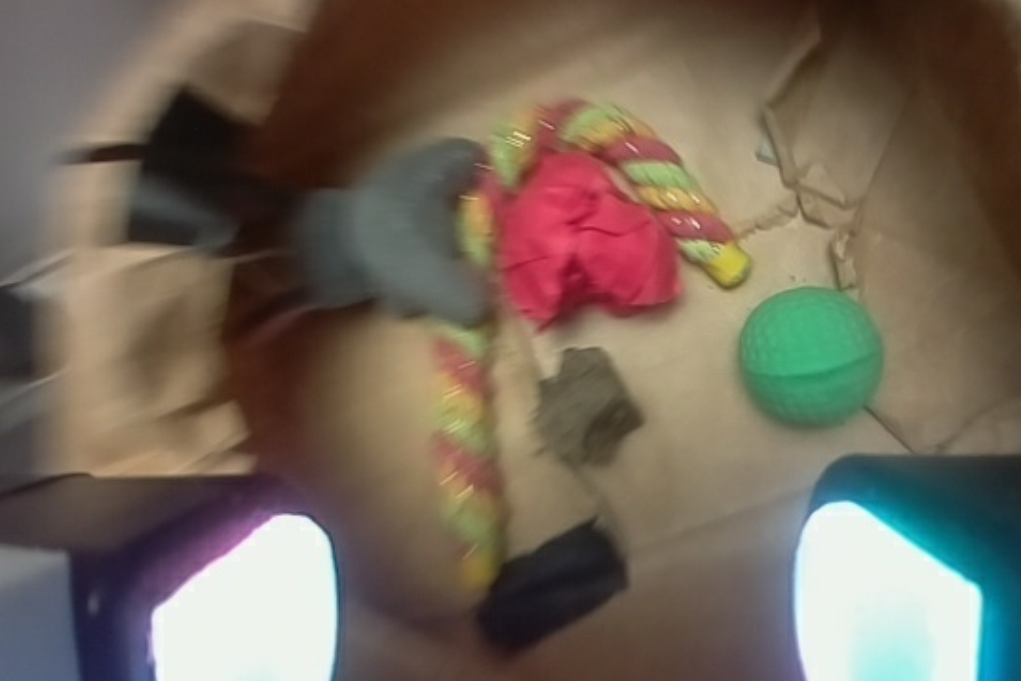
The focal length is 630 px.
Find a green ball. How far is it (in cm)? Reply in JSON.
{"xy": [809, 343], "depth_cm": 16.8}
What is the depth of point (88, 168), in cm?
13.6
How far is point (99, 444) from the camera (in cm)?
13.2
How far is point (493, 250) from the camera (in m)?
0.195
